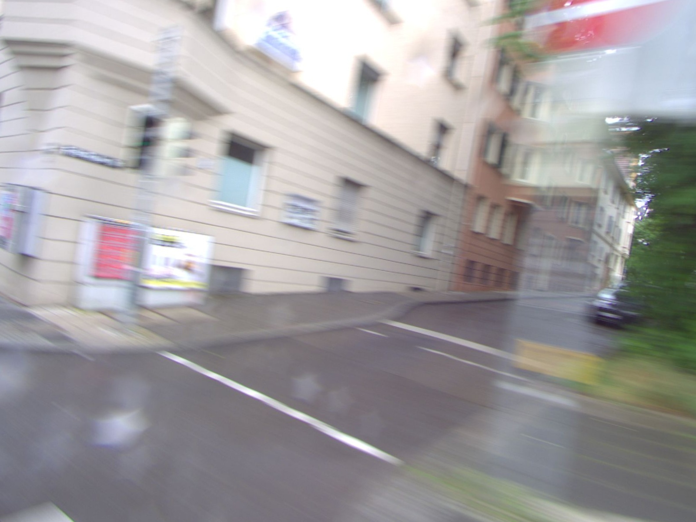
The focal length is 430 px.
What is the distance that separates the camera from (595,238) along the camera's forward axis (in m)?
38.4

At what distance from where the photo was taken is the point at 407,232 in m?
14.7

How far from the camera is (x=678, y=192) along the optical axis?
680cm

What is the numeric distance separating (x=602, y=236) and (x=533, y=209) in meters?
23.5

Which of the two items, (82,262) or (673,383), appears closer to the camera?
(673,383)

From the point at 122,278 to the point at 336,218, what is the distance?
6023 mm

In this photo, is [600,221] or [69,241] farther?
[600,221]

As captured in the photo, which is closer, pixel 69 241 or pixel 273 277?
pixel 69 241

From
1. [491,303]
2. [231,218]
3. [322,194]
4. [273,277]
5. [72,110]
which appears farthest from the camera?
[491,303]

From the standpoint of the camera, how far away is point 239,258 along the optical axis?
9771mm

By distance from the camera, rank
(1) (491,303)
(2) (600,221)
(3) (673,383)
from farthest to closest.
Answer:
(2) (600,221) > (1) (491,303) > (3) (673,383)

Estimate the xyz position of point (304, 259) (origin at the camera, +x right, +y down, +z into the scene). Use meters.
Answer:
(-1.13, -0.03, 11.27)

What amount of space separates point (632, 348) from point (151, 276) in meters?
9.14

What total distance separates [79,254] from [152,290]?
125cm

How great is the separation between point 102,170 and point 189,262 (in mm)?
2052

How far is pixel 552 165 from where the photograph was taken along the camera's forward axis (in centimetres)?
271

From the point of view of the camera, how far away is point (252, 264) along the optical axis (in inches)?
397

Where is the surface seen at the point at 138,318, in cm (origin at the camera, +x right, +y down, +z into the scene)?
(-345, 92, 731)

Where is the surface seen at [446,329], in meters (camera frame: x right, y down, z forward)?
(2.31, 1.54, 9.95)

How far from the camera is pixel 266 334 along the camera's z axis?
7.31 m

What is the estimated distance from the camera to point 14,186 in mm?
7077

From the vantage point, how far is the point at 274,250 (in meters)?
10.5

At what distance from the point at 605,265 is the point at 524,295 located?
30.2 m
